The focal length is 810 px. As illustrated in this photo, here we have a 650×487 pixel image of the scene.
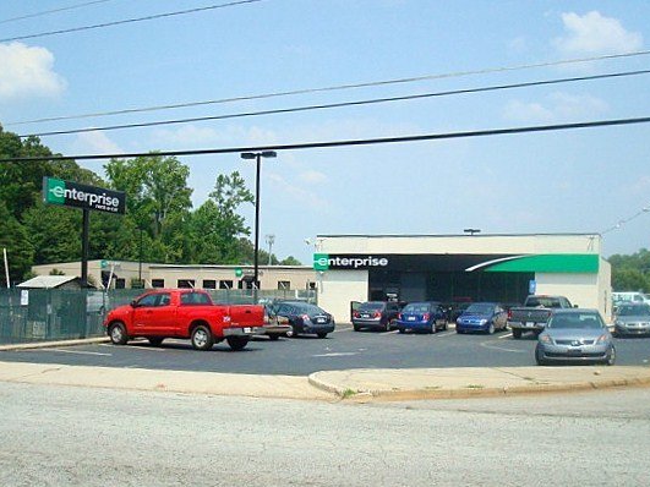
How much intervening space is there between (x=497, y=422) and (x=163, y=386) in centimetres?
733

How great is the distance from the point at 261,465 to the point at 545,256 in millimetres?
43234

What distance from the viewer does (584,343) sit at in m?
19.9

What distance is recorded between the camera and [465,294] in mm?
53271

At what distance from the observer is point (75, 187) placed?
31.6 metres

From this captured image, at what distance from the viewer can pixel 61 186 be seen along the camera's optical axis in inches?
1218

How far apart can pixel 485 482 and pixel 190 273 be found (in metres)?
68.6

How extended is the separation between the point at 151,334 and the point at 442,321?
19658mm

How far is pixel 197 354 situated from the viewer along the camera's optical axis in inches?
949

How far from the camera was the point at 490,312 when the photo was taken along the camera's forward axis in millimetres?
40331

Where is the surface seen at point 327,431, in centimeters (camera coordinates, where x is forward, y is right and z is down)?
(1119, 3, 260)

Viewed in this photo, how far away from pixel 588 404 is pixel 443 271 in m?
38.2

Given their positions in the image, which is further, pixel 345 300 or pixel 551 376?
pixel 345 300

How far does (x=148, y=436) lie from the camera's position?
10.6 metres

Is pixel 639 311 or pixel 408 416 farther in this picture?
pixel 639 311

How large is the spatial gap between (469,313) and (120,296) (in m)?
17.5

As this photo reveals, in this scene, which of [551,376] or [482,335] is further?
[482,335]

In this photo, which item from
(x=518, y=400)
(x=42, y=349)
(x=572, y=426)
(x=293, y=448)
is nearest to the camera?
(x=293, y=448)

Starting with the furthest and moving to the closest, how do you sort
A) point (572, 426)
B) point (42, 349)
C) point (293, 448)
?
point (42, 349) > point (572, 426) > point (293, 448)

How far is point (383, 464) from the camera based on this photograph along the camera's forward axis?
8955mm

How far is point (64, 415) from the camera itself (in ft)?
40.6

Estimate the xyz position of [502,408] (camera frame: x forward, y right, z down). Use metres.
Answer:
(13.71, 3.01, 2.79)

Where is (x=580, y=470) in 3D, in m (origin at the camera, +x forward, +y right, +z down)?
(8.69, 2.74, 2.44)
